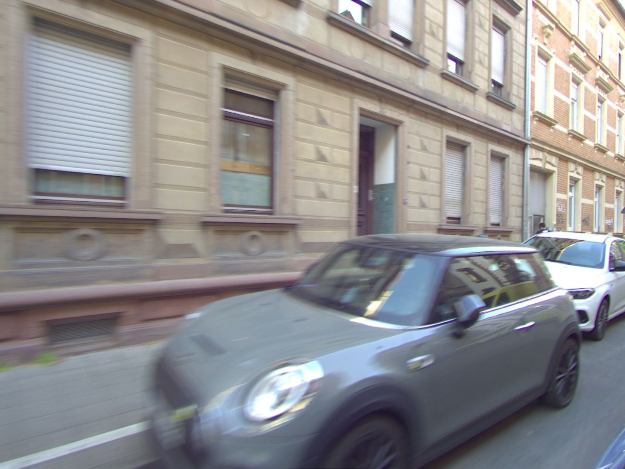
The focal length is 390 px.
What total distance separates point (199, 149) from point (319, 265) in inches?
111

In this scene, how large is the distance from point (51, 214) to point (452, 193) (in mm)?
8038

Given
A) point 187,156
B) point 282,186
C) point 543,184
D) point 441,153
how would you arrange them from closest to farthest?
point 187,156 < point 282,186 < point 441,153 < point 543,184

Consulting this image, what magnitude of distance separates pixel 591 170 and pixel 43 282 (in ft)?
59.2

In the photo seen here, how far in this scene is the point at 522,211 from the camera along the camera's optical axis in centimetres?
1129

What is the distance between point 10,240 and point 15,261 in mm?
215

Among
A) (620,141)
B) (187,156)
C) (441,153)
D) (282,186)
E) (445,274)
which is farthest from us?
(620,141)

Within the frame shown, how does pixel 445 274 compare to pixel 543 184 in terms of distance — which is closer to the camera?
pixel 445 274

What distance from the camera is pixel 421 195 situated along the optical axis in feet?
27.0

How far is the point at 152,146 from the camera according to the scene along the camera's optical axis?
482 cm

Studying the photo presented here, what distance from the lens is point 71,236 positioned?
14.2 ft

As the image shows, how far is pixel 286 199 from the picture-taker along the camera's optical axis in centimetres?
607

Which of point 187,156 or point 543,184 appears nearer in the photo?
point 187,156

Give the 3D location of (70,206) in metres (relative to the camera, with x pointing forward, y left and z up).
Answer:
(4.24, 2.57, 0.28)

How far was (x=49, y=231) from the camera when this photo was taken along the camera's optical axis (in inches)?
167

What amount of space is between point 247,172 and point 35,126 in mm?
2807

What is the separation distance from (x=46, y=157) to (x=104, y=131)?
660mm

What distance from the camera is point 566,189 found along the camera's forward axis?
13.4 metres

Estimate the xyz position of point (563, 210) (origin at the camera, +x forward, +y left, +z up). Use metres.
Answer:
(13.34, -8.88, 0.81)

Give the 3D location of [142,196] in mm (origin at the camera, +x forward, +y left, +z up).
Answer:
(4780, 2050, 439)

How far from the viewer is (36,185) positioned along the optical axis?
172 inches

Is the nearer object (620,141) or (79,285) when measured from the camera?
(79,285)

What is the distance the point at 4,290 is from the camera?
3.94m
